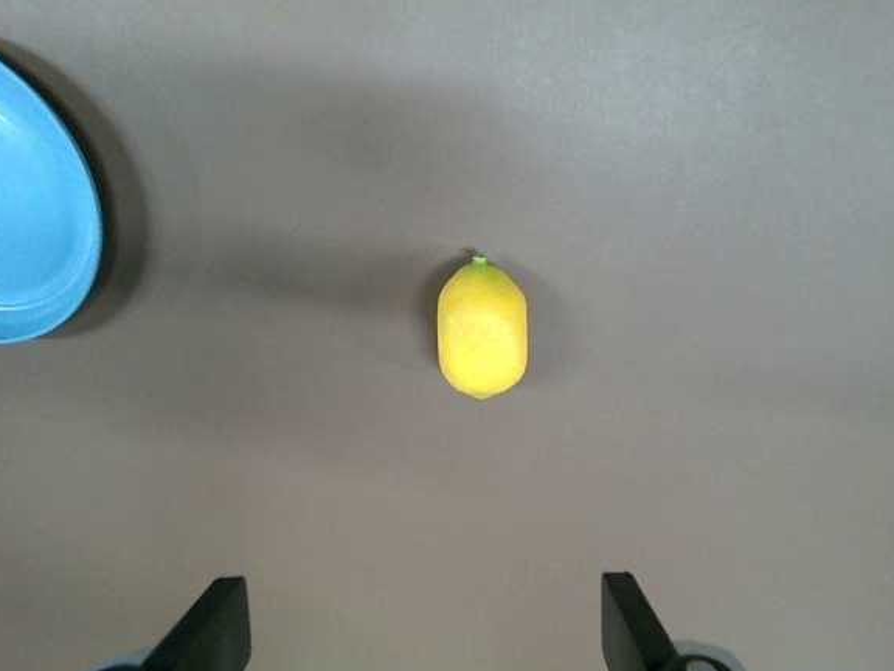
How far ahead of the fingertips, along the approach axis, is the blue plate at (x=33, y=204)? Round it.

24cm

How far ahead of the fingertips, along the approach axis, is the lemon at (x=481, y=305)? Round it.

20cm

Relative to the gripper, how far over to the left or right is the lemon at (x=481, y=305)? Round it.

right: 2cm

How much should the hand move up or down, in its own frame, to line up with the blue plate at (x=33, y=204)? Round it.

up: 14cm

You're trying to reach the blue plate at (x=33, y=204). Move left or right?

left

